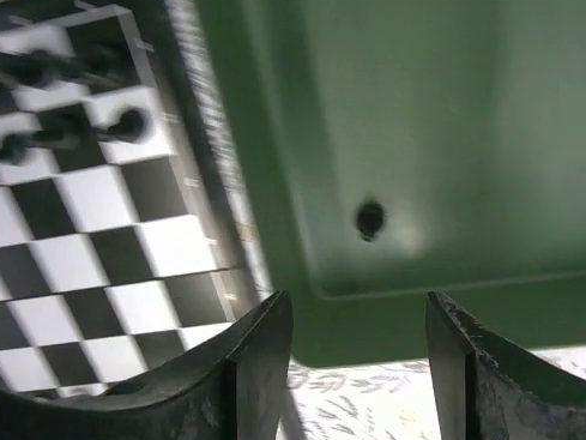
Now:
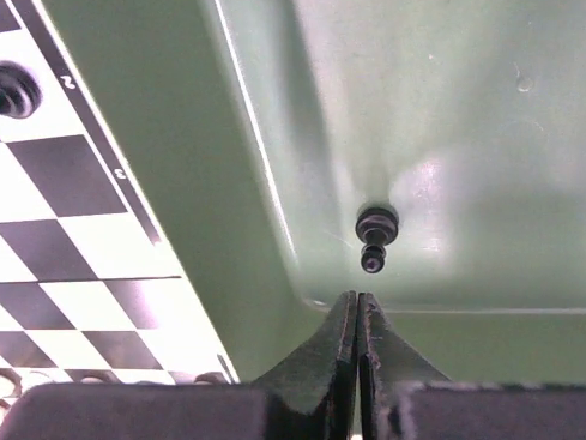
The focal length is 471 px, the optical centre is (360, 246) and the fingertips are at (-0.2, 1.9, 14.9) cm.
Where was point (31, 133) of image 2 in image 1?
[135, 155]
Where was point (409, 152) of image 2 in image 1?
[387, 158]
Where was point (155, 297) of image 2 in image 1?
[203, 292]
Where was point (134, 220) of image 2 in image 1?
[196, 220]
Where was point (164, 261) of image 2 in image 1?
[216, 256]
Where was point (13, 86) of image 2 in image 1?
[131, 122]
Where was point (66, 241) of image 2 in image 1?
[139, 244]
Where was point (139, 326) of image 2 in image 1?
[183, 324]
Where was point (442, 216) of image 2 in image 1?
[413, 205]
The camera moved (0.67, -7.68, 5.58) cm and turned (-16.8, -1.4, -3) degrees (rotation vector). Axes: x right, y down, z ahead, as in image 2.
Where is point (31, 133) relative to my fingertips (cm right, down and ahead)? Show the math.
In image 1: (135, 155)
Lens distortion: small
With the camera's turn undone = (135, 155) rotated by (16.8, 1.4, 3) degrees = (134, -13)
Shift in y = -13 - 133 = -146 px
Pixels from centre = -13 - 246 = -259 px
Depth = (focal length × move down - pixels from centre × move ahead) / shift = (471 × (-7.68) - (-259) × 5.58) / (-146) = (-3617.28 - (-1445.22)) / (-146) = -2172.06 / (-146) = 14.9 cm
Right of the camera ≈ -10.6 cm
Down from the camera ≈ -3.6 cm
Offset = (right, down, depth) - fingertips = (-10.6, -3.6, 14.9) - (-0.2, 1.9, 14.9) = (-10.4, -5.5, 0.0) cm
Between the fingers? no
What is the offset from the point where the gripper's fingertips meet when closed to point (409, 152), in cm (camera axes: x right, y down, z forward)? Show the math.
In image 1: (387, 158)
Lens distortion: small
With the camera's turn undone = (387, 158) rotated by (16.8, 1.4, 3) degrees = (411, 4)
Shift in y = 4 - 152 = -148 px
Pixels from centre = 4 - 246 = -242 px
Depth = (focal length × move down - pixels from centre × move ahead) / shift = (471 × (-7.68) - (-242) × 5.58) / (-148) = (-3617.28 - (-1350.36)) / (-148) = -2266.92 / (-148) = 15.3 cm
Right of the camera = (x - centre x) × depth / focal length = (409 - 360) × 15.3 / 471 = 1.6 cm
Down from the camera = (y - centre y) × depth / focal length = (152 - 246) × 15.3 / 471 = -3.1 cm
Offset = (right, down, depth) - fingertips = (1.6, -3.1, 15.3) - (-0.2, 1.9, 14.9) = (1.8, -5.0, 0.4) cm
Between the fingers? no
